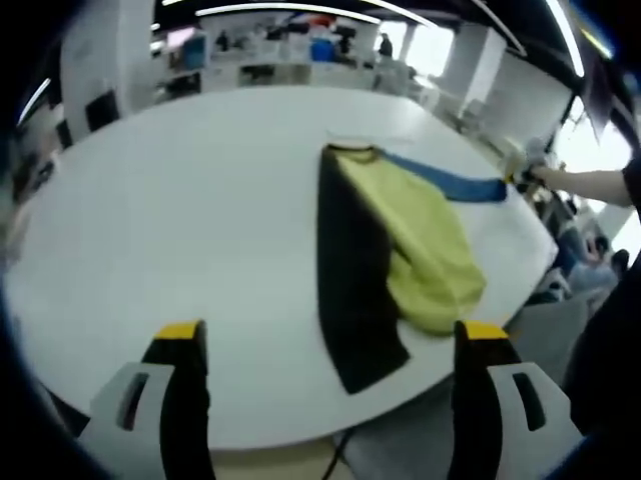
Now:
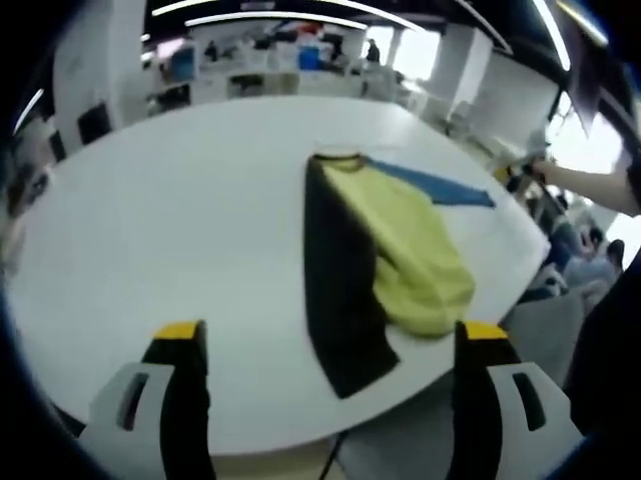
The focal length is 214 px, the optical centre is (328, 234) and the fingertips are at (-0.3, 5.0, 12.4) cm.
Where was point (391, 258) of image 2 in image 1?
[404, 252]
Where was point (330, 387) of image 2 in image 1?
[339, 382]
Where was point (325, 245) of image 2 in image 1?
[338, 237]
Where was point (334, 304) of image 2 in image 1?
[346, 298]
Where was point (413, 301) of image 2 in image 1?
[425, 297]
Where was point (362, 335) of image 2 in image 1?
[373, 330]
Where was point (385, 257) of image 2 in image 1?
[399, 251]
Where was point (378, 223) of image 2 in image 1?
[392, 216]
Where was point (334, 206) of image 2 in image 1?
[348, 197]
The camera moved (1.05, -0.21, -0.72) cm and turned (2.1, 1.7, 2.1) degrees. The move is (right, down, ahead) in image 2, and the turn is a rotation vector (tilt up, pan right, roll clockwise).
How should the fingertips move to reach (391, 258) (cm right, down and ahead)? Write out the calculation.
In image 1: (404, 252)
Lens distortion: small
Without the rotation = (404, 252) rotated by (-2.1, -1.7, -2.1) degrees = (398, 257)
Disparity in x = 398 - 391 = 7 px, too small to triangulate
Depth by eye ≈ 30.0 cm
Right of the camera ≈ 9.0 cm
Down from the camera ≈ 3.5 cm
From the fingertips = (right, down, depth) - fingertips = (9.0, 3.5, 30.0) - (-0.3, 5.0, 12.4) = (9.3, -1.5, 17.6) cm
Would the fingertips close on that exact spot? no
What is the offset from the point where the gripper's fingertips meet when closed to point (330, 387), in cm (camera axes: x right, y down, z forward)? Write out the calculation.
In image 1: (339, 382)
Lens distortion: too large to triangulate
Depth by eye ≈ 19.7 cm
Right of the camera ≈ 0.2 cm
Down from the camera ≈ 17.3 cm
From the fingertips = (right, down, depth) - fingertips = (0.2, 17.3, 19.7) - (-0.3, 5.0, 12.4) = (0.5, 12.3, 7.3) cm
Would the fingertips close on that exact spot? no
